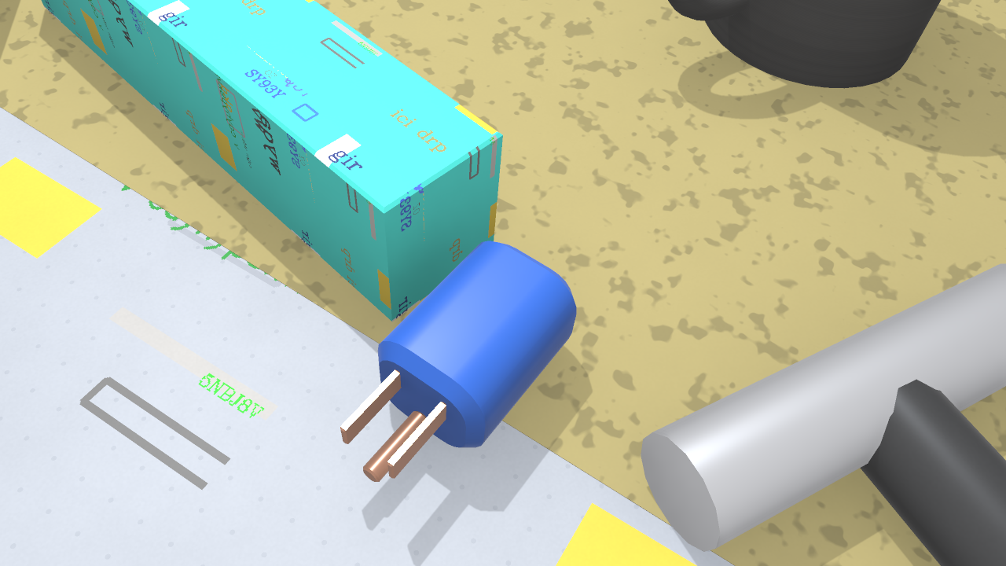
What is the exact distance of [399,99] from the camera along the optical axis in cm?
19.6

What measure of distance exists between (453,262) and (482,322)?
40 mm

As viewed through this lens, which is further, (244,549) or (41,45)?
(41,45)

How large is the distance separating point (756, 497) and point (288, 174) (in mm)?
132

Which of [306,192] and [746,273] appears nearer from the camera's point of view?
[306,192]

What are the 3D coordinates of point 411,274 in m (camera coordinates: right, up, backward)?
(-0.023, 0.002, -0.200)

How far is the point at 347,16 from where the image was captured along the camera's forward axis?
0.286m

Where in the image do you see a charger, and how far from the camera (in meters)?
(467,354), 0.172 meters

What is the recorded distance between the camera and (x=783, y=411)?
170 millimetres

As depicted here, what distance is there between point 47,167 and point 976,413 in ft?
0.860

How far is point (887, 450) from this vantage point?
6.84 inches

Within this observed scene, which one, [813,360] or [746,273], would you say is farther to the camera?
[746,273]

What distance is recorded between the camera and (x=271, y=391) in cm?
19.4

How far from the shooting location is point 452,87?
266mm

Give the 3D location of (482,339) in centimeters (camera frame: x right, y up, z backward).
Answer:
(-0.5, -1.2, -17.4)

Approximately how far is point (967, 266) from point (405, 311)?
0.534 feet

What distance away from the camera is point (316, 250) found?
0.218m

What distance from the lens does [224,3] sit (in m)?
0.215
